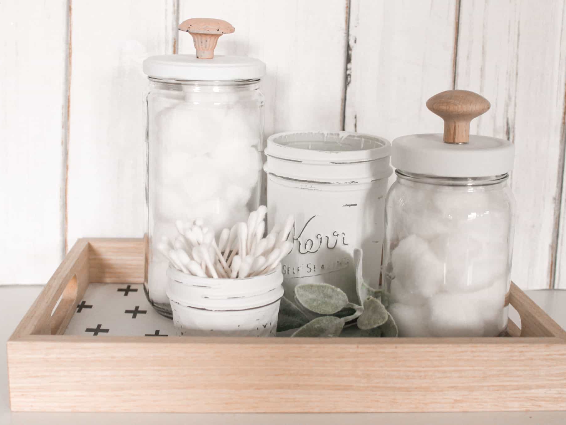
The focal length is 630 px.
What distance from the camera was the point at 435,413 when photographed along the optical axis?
18.6 inches

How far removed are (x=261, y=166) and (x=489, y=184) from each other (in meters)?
0.23

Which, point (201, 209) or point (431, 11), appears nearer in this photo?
point (201, 209)

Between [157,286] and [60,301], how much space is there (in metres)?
0.10

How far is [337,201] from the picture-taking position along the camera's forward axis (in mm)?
572

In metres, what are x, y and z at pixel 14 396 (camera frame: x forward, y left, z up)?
(0.46, 0.20, -0.13)

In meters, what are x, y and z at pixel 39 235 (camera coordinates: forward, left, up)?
(0.74, 0.29, -0.03)

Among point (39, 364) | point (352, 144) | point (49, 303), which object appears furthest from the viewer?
point (352, 144)

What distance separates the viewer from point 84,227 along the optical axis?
746 mm

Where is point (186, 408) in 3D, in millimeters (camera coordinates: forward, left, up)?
(464, 72, -145)

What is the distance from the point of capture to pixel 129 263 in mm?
733

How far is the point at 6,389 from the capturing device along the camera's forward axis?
19.8 inches

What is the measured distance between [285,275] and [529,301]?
223 millimetres

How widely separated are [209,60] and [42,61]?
240mm

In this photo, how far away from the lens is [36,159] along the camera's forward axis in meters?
0.72

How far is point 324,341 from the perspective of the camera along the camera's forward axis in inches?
18.1

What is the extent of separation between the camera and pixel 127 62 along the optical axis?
705mm

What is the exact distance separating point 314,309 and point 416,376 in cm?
11

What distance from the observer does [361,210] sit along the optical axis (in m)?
0.58

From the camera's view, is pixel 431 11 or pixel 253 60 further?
pixel 431 11

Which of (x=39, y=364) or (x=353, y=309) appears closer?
(x=39, y=364)

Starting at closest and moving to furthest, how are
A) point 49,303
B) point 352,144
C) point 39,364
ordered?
1. point 39,364
2. point 49,303
3. point 352,144

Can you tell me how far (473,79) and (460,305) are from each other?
325mm
